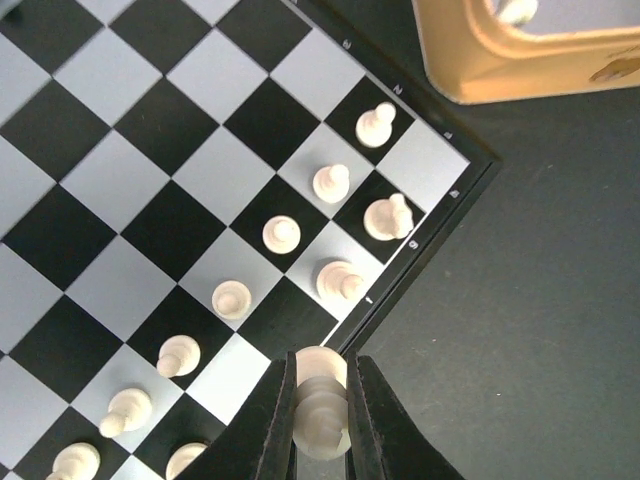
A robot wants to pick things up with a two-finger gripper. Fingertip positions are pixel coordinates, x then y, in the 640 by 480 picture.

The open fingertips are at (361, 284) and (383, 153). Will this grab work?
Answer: No

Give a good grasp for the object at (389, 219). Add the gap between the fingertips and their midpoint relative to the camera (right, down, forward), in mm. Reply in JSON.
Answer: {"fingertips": [[348, 220], [416, 218]], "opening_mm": 30, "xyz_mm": [26, -9, 168]}

